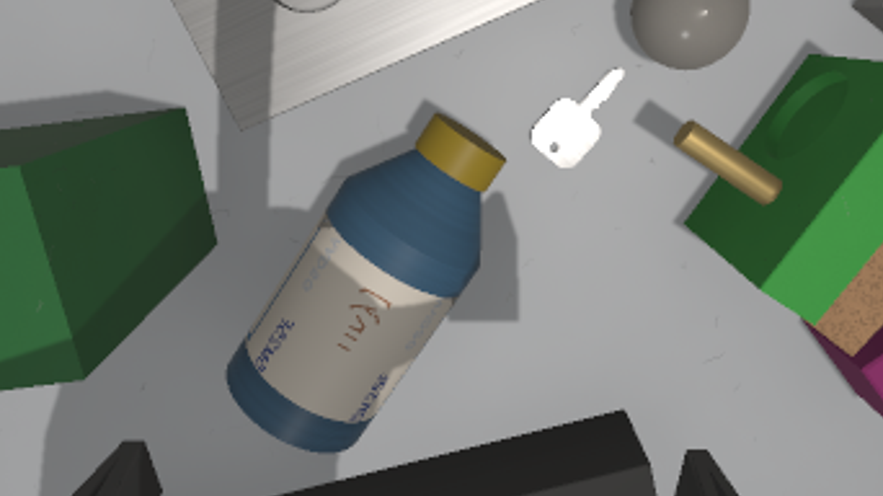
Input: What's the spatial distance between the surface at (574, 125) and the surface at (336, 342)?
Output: 12.0 centimetres.
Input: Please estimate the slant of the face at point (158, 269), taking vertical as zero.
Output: 0 deg.
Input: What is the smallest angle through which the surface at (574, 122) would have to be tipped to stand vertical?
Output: 89 deg.
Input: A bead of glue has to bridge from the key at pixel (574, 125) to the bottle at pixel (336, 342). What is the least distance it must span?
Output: 2.1 centimetres.
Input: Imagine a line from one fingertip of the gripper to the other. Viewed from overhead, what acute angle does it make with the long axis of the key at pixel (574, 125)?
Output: 50 deg.
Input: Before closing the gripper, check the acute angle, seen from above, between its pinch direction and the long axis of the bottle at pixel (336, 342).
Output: 57 deg.
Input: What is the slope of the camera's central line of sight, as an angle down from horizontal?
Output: 72 deg.
